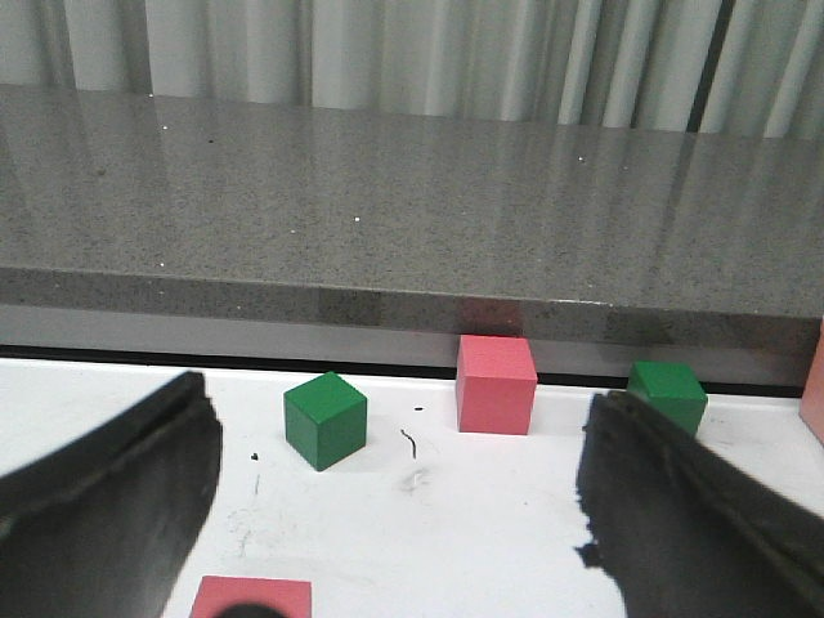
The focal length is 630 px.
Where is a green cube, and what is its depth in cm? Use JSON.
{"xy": [325, 411], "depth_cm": 48.7}
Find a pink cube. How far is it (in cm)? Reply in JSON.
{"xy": [496, 367], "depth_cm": 53.1}
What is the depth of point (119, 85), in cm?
112.2
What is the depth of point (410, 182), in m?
0.81
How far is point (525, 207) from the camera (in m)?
0.76
